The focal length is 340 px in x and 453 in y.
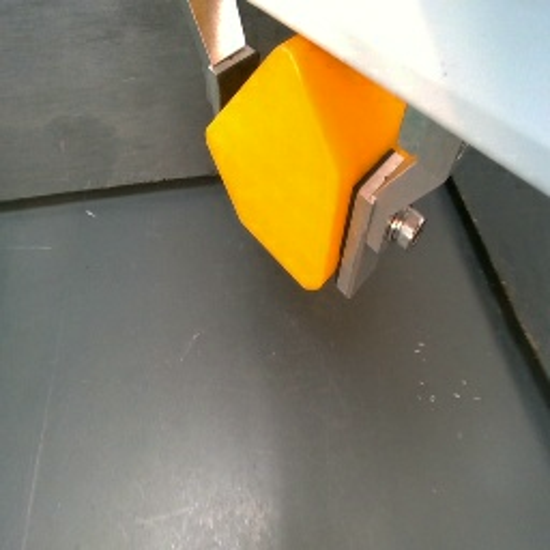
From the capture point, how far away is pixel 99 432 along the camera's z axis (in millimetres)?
165

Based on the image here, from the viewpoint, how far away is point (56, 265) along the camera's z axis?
0.689 feet

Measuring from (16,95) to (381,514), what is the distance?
27.6 centimetres

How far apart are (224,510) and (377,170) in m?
0.125

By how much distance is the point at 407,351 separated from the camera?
0.592 feet

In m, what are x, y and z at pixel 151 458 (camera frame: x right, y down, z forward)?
(-0.056, 0.065, 0.159)

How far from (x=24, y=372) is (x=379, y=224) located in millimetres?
189

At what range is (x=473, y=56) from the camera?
0.062 metres

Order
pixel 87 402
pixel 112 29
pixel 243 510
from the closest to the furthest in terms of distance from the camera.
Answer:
pixel 243 510 < pixel 87 402 < pixel 112 29

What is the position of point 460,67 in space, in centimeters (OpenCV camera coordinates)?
(3.7, -3.0, 6.4)

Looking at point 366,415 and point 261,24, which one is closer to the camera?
point 366,415

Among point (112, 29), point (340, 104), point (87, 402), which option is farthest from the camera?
point (112, 29)

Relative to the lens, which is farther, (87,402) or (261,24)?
(261,24)

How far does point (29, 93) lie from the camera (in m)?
0.213

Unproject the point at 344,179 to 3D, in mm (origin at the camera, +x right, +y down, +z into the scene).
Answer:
(24, -23, 105)

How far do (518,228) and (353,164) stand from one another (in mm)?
139

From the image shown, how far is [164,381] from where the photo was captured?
17.6 centimetres

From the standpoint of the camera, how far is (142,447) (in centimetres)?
16.2

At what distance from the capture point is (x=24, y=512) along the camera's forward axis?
0.494 feet

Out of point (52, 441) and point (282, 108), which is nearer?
point (282, 108)

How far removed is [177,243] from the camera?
0.705 ft

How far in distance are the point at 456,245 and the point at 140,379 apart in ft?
0.644

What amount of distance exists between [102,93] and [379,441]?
22.6 cm
